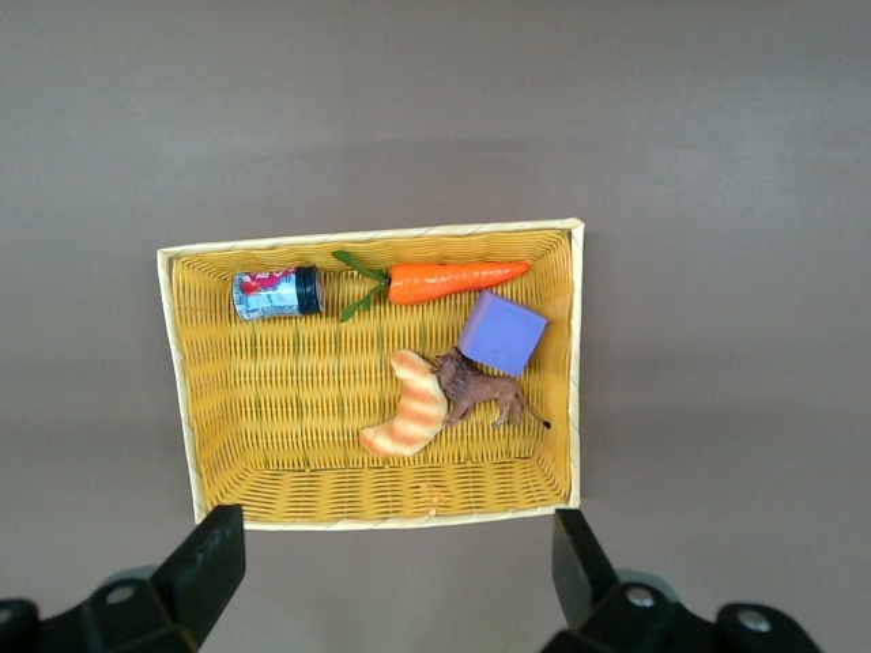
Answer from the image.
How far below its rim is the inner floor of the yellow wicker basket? 6.7 centimetres
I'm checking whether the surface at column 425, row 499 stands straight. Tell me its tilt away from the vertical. 22°
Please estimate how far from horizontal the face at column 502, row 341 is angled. 0°
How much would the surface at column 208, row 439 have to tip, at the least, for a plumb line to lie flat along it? 17°
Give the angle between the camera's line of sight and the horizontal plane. 81°
